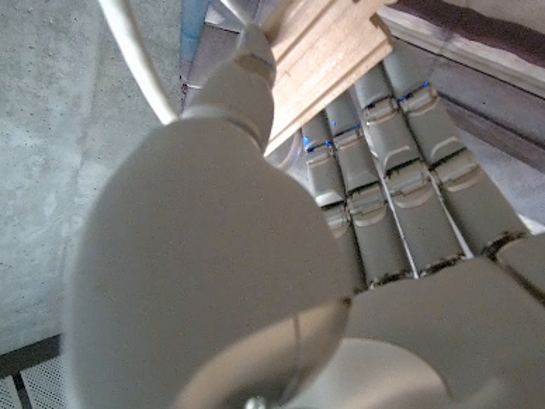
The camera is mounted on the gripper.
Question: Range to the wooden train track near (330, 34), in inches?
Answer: About 4.5in from the camera.

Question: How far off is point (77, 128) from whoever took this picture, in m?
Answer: Looks like 0.919m.

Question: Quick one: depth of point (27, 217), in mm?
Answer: Looks like 987mm.

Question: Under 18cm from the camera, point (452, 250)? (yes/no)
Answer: Yes.

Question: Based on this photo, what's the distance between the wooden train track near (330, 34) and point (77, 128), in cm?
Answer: 95.7cm or so.

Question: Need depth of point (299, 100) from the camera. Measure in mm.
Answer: Somewhere near 134mm.

